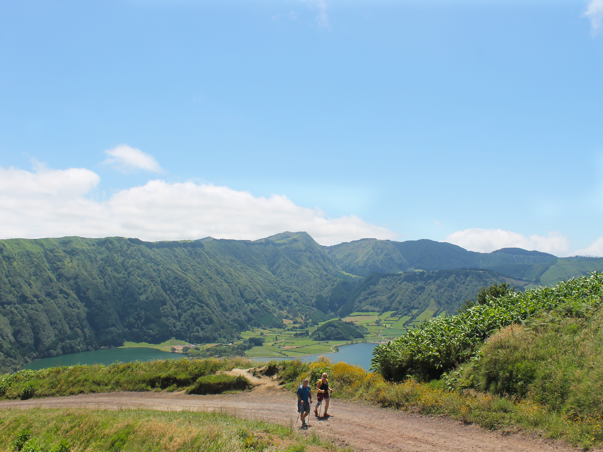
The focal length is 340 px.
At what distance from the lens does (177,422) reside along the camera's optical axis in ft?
38.1

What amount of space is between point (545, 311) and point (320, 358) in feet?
39.0

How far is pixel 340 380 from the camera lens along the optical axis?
692 inches

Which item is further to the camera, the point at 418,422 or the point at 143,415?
the point at 143,415

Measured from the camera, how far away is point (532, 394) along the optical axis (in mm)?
10731

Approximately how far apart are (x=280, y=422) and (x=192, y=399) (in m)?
7.88

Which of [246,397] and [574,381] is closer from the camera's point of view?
[574,381]

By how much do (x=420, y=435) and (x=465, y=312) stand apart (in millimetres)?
10470

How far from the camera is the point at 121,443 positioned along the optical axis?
35.9 feet

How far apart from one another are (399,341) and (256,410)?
27.9 feet

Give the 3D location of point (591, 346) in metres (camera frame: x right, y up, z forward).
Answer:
(9.03, -3.76, 10.87)

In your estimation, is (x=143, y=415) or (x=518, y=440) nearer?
(x=518, y=440)

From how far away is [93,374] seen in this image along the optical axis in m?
23.2

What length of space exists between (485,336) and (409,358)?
3554 millimetres

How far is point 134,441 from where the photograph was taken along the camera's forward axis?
35.3 ft

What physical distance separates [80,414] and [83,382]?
1027cm

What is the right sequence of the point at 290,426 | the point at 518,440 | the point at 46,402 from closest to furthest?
the point at 518,440 < the point at 290,426 < the point at 46,402

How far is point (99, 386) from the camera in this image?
21.6 m

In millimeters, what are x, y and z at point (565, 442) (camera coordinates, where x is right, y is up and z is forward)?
(6475, -5335, 8556)

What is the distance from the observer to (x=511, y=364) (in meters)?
12.1

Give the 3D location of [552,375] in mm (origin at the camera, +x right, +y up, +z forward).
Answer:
(7717, -4606, 10709)

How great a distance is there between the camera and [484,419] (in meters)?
10.6

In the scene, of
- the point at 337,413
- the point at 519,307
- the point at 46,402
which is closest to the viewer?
the point at 337,413
